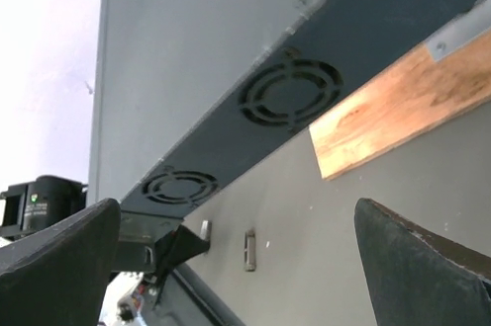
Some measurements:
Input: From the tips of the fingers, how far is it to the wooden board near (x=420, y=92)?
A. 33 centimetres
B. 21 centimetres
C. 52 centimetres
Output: A. 33 centimetres
